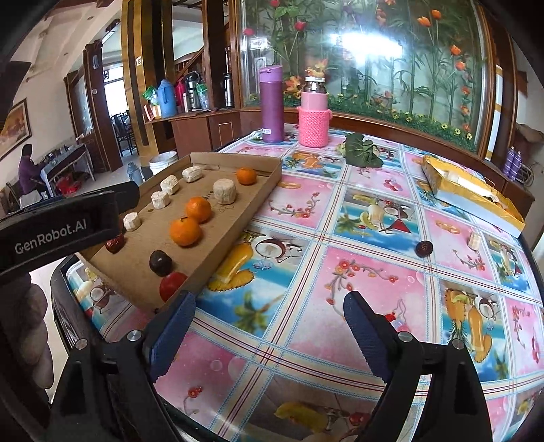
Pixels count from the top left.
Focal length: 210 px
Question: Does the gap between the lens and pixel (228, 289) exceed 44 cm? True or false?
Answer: False

